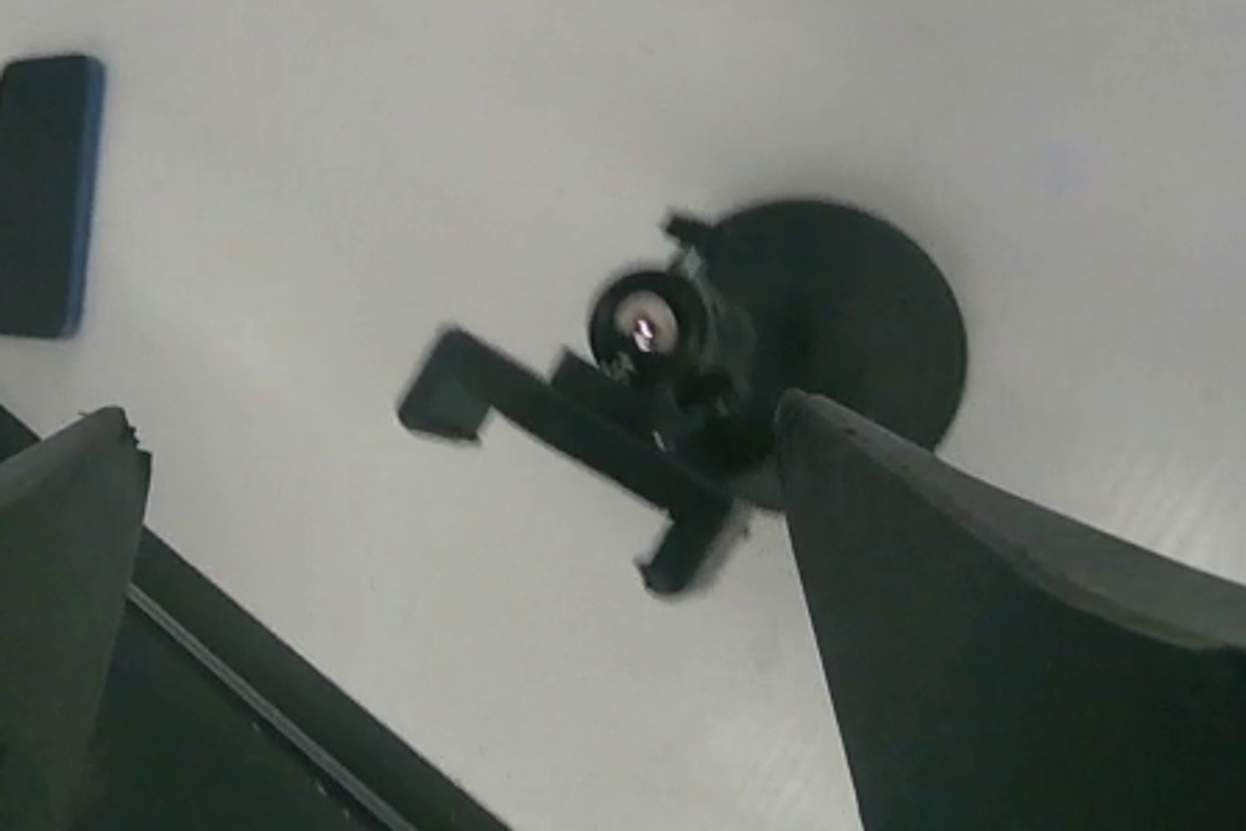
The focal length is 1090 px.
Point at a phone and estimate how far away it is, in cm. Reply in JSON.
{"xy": [54, 96], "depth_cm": 55.9}
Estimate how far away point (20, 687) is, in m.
0.108
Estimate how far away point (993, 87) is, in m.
0.369
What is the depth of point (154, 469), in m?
0.514
